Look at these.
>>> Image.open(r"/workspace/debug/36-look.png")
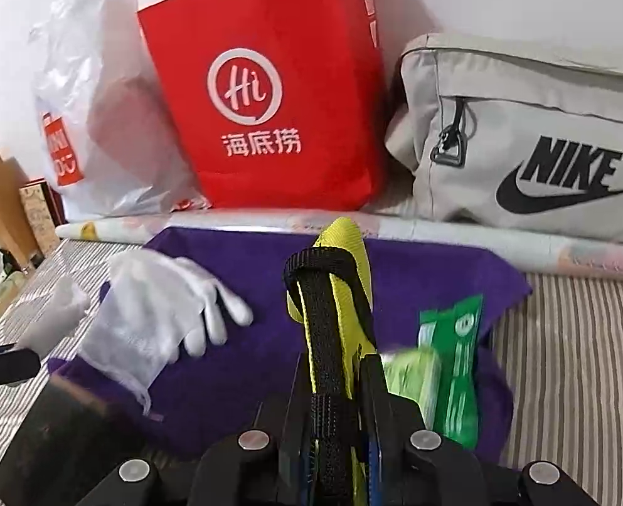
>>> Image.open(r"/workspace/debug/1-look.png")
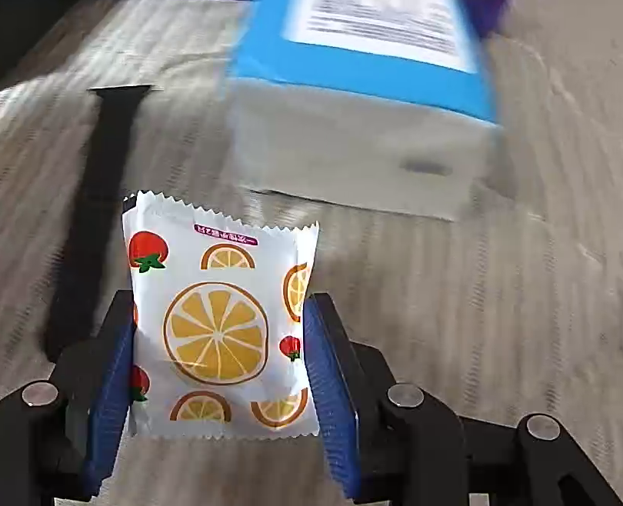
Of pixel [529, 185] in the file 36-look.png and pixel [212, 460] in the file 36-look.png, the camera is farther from pixel [529, 185] in the file 36-look.png.
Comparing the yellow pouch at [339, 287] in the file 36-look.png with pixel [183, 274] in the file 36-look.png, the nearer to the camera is the yellow pouch at [339, 287] in the file 36-look.png.
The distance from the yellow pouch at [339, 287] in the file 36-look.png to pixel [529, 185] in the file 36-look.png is 10.1 inches.
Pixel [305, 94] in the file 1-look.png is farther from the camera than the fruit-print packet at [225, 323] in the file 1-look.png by 0.8 inches.
